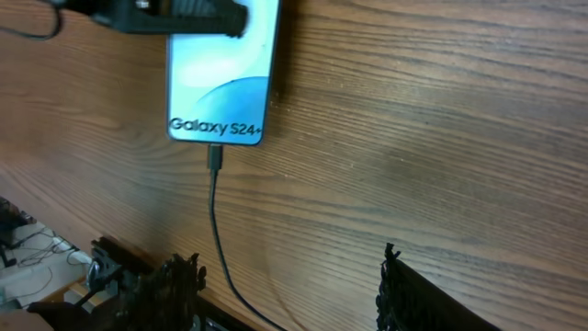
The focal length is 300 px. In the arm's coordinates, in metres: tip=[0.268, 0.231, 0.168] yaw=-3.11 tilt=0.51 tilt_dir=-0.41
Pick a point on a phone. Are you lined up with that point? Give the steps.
Phone: at (219, 64)
Where the gripper would land: (389, 165)
Gap right in the picture ≈ -0.108 m
Gap up in the picture ≈ 0.077 m
Picture right, in the arm's axes = (cos(yaw), sin(yaw)) = (cos(-3.11), sin(-3.11)) = (-1.000, -0.032)
Picture up, in the arm's axes = (-sin(yaw), cos(yaw)) = (0.032, -1.000)
Move = gap right × picture right + gap up × picture up = -0.108 × (-1.000, -0.032) + 0.077 × (0.032, -1.000) = (0.110, -0.074) m
Goal = tip + move = (0.268, 0.231) + (0.110, -0.074) = (0.378, 0.157) m
Length of the move = √(0.110² + (-0.074)²) = 0.133 m
Lined up (within 0.02 m)? 0.133 ≥ 0.02, so no
